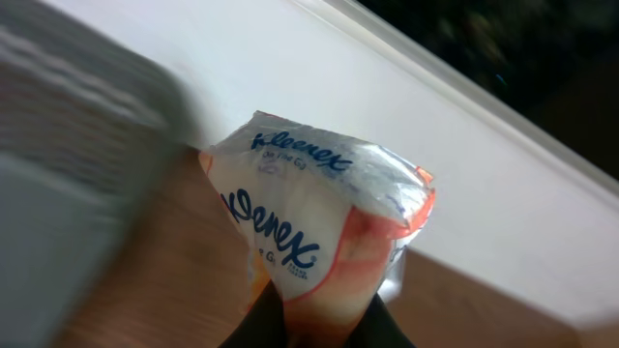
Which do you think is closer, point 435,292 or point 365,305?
point 365,305

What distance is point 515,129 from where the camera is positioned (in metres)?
0.489

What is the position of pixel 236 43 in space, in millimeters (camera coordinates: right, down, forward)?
(-108, -189, 448)

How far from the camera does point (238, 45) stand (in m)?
0.451

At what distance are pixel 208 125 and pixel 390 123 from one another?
0.321 metres

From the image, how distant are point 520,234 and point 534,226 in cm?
3.5

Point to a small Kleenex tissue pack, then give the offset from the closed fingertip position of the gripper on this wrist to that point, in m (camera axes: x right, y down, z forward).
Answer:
(309, 222), offset (0.001, -0.024, -0.033)

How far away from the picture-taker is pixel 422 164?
1.845ft

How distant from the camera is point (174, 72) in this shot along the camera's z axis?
49.9 cm

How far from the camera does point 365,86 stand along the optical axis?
0.467 m

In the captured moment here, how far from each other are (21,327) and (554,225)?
87.4cm

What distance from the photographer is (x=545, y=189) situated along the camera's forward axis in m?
0.563

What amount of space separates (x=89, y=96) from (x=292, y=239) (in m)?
0.600

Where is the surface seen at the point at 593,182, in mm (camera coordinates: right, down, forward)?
(492, 13, 543)

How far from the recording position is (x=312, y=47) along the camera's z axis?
0.437 m

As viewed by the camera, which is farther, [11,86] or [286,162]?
[11,86]

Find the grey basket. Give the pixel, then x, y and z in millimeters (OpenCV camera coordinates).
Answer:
(68, 164), at (-370, -15, 472)

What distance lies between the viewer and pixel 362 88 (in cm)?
47.1

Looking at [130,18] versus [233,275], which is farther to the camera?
[233,275]
